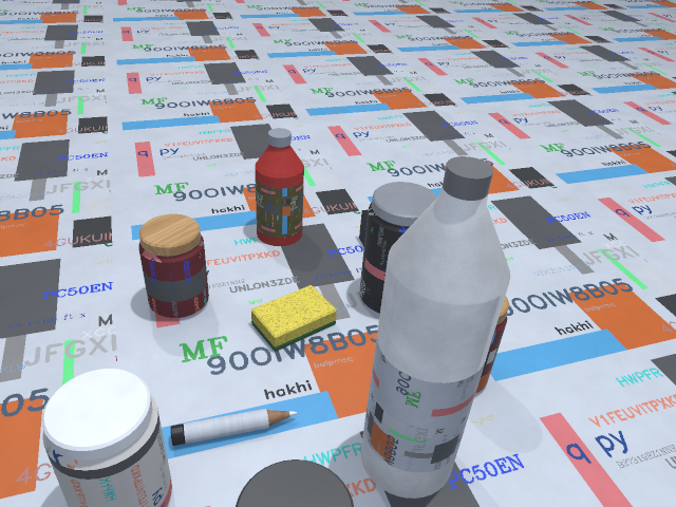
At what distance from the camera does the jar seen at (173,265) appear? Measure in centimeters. 63.5 centimetres
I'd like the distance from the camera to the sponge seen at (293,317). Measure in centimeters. 66.5 centimetres
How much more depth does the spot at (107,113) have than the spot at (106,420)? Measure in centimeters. 71.8 centimetres
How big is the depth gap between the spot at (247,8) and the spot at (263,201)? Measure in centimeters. 104.4 centimetres
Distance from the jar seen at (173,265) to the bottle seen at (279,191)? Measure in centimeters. 19.0 centimetres
